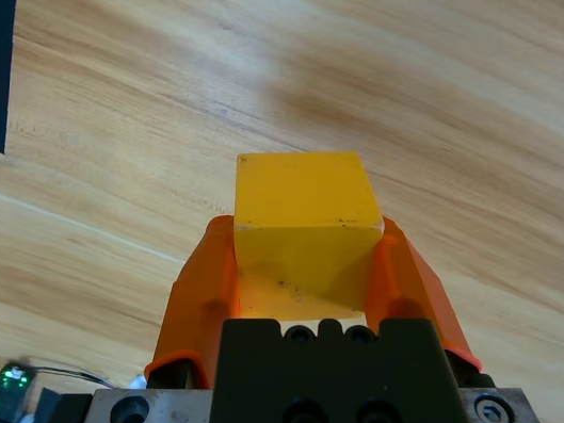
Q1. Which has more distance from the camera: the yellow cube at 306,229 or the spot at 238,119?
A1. The spot at 238,119.

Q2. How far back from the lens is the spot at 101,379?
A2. 32.3 centimeters.

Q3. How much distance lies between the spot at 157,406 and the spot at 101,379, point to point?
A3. 28.8 centimeters.

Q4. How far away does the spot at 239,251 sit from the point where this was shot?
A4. 12.2 centimeters.

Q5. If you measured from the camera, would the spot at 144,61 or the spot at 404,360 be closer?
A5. The spot at 404,360.

